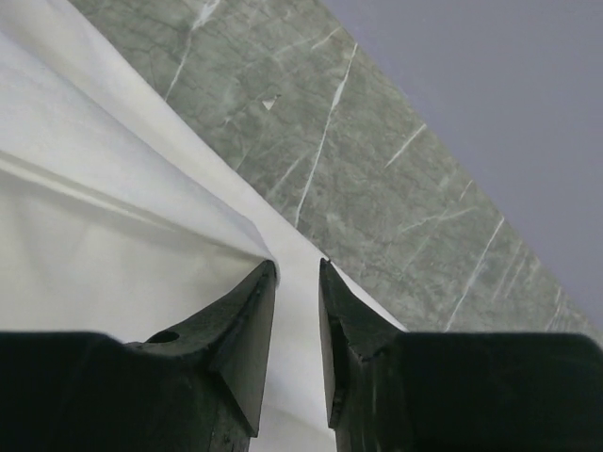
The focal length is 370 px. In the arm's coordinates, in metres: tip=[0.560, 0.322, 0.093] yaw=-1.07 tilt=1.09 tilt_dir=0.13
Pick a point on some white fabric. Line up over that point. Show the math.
White fabric: pixel (128, 231)
Where the gripper would land: (232, 267)
Error right in the picture ≈ -0.053 m
Error up in the picture ≈ 0.018 m
Picture right, in the arm's axes = (cos(yaw), sin(yaw)) = (cos(-1.07), sin(-1.07)) = (0.480, -0.877)
Picture up, in the arm's axes = (-sin(yaw), cos(yaw)) = (0.877, 0.480)
Move = error right × picture right + error up × picture up = -0.053 × (0.480, -0.877) + 0.018 × (0.877, 0.480) = (-0.010, 0.055) m
Target = tip + move = (0.560, 0.322) + (-0.010, 0.055) = (0.550, 0.377) m
Length of the move = √((-0.010)² + 0.055²) = 0.056 m
Lined up to begin with (within 0.02 m)? 0.056 ≥ 0.02, so no
